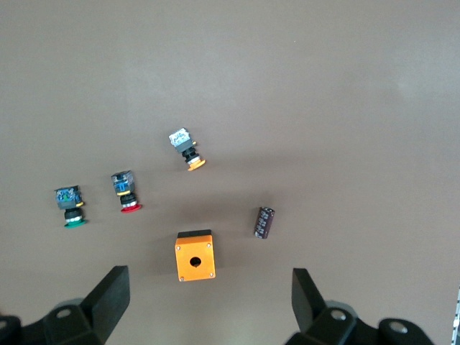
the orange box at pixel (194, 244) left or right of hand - left
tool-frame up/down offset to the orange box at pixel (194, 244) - down by 4.7 inches
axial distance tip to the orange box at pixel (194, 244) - 14.1 inches
